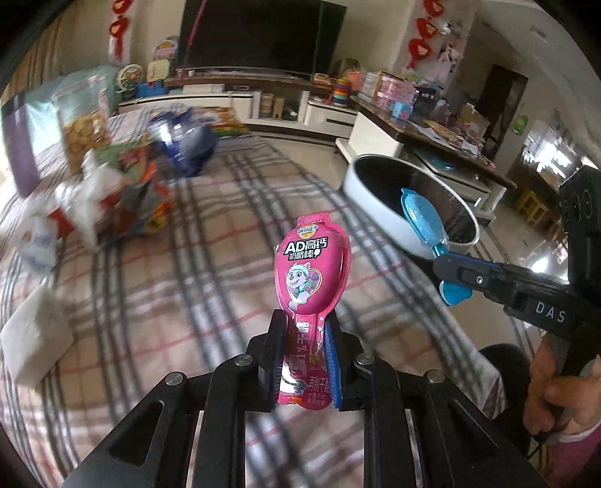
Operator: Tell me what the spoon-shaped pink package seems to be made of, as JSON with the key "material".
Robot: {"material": "plastic"}
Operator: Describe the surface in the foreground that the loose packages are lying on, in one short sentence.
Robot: They are lying on a surface covered with plaid fabric.
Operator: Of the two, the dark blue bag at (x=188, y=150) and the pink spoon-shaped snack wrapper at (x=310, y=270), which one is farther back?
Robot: The dark blue bag is the farther one.
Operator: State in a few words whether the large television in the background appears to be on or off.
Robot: Apparently off, with a dark screen.
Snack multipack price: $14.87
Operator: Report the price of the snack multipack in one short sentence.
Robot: The snack multipack costs $14.87.
